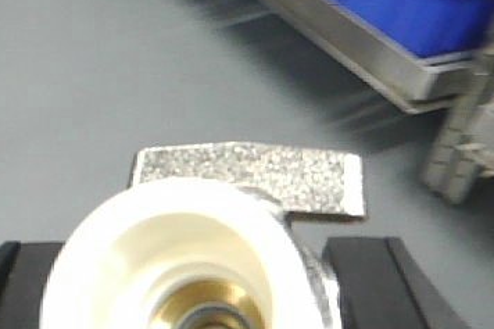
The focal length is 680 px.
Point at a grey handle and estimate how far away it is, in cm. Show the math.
Location: (247, 178)
Edges: (133, 167), (364, 189)
Size in pixels = sqrt((364 - 133)^2 + (189 - 167)^2) = 232 px
Real size ≈ 4.3 cm
Distance = focal length * real size / size in pixels = 680 * 4.3 / 232 = 12.6 cm
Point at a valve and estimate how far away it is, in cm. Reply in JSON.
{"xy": [190, 321], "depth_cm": 10.7}
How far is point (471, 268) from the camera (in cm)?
145.5
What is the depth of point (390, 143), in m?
1.75
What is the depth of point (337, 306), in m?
0.10
